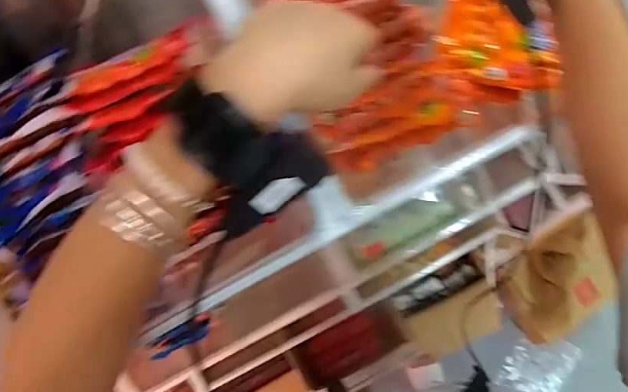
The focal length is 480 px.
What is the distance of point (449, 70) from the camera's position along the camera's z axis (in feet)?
1.263

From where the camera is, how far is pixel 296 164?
0.260 m

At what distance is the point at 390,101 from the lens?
40.9 centimetres

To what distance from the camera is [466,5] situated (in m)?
0.419

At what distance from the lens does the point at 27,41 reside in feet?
1.326

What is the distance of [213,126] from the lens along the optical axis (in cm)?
22.1
